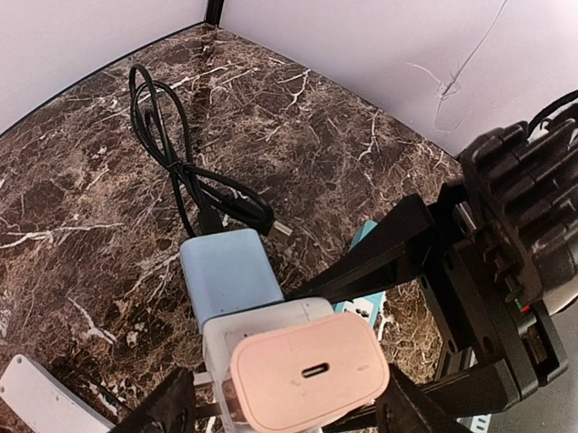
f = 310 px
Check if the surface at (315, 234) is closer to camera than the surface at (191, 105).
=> Yes
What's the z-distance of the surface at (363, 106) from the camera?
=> Around 61.1 cm
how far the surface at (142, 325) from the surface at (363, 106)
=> Around 56.2 cm
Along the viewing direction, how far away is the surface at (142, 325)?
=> Around 27.6 cm
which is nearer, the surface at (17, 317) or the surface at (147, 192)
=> The surface at (17, 317)
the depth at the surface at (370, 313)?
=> Around 32.5 cm
